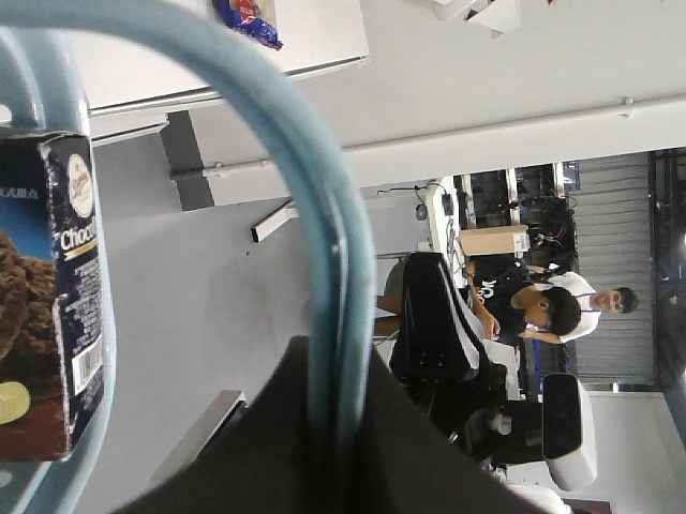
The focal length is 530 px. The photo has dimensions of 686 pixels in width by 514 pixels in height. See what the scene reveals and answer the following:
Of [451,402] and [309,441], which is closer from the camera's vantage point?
[309,441]

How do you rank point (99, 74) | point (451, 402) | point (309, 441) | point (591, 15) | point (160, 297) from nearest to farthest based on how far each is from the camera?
point (309, 441) → point (451, 402) → point (99, 74) → point (591, 15) → point (160, 297)

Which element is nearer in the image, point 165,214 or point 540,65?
point 540,65

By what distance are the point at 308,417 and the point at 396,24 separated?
128.8cm

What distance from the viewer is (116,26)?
3.21 inches

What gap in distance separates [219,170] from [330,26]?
786 mm

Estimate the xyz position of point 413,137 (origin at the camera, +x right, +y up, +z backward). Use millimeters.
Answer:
(212, 250, -1353)

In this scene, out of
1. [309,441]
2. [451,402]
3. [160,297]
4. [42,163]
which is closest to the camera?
[309,441]

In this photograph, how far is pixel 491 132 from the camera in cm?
128.3

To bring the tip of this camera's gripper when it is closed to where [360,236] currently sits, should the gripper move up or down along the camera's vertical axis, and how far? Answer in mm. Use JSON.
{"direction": "up", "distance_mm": 30}

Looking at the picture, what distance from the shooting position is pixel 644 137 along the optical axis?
1185 millimetres

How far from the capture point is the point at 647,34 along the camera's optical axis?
110.7 cm

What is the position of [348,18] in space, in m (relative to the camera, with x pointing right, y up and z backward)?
(0.036, 0.434, -1.060)

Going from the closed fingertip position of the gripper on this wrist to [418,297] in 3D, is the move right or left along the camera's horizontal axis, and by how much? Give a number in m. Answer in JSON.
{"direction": "right", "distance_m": 0.056}

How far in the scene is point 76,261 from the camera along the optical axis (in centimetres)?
21.0

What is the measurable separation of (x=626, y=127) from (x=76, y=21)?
1.325 metres

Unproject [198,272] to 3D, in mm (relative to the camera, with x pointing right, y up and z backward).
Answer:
(-445, -128, -1779)

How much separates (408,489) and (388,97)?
132.9 cm

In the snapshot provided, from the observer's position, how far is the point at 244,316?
2058mm

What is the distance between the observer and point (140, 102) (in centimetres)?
47.0

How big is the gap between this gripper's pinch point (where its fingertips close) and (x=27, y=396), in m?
0.144

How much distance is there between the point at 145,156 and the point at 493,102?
98.8 centimetres

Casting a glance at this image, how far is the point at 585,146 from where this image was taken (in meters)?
1.232

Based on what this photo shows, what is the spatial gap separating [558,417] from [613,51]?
3.478 ft

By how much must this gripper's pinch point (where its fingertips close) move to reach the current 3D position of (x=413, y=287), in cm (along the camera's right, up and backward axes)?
(5.3, -0.4, -21.7)

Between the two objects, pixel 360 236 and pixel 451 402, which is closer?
pixel 360 236

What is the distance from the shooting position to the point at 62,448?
0.678 ft
